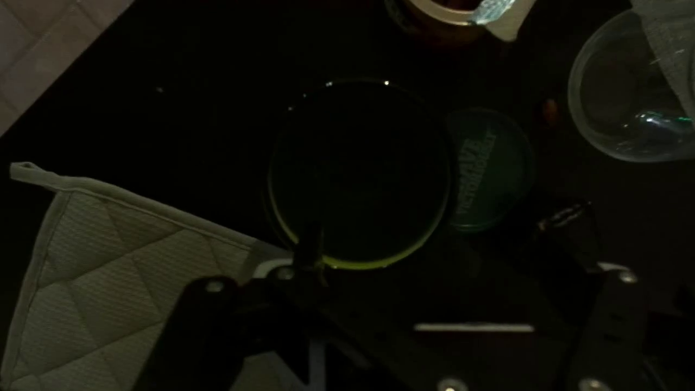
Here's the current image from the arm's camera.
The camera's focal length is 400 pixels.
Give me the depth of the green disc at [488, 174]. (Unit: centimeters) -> Around 28.1 cm.
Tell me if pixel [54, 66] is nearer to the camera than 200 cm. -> yes
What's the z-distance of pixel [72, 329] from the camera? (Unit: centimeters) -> I'd estimate 28.4 cm.
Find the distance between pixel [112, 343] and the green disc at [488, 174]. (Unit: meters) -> It's about 0.294 m.
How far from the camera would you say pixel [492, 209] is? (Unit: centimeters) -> Maybe 28.5 cm.
